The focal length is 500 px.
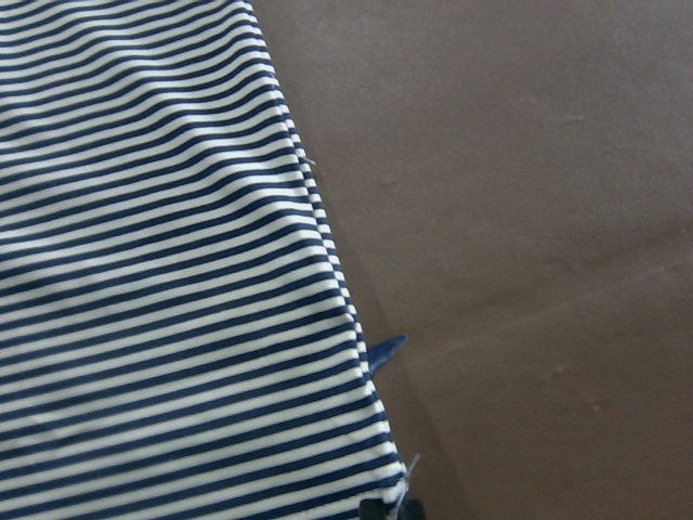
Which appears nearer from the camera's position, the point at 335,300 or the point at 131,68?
the point at 335,300

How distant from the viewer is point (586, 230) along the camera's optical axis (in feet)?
0.579

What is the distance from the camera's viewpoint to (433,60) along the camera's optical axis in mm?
197

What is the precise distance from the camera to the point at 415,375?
0.168m

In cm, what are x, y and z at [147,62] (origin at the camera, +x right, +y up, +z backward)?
(-8.0, 7.9, -20.1)

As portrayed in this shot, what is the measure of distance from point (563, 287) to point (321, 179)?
0.095 metres

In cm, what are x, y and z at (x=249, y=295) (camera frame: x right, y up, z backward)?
(-3.5, -1.3, -17.6)

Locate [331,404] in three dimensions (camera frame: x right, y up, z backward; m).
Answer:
(-0.005, -0.048, -0.163)

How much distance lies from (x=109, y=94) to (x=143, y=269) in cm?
7.5

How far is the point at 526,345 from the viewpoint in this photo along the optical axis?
0.168 meters

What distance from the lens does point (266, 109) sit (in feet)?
0.618

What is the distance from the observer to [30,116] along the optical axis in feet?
0.657

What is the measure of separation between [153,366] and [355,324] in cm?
7.2

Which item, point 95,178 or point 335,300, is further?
point 95,178

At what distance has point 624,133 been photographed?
0.184m

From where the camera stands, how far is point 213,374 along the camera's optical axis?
0.558 ft

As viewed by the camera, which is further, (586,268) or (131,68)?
(131,68)

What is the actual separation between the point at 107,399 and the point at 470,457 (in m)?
0.123

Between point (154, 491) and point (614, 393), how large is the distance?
0.152 m

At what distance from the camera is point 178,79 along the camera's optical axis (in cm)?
19.9

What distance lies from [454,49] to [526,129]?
0.144ft
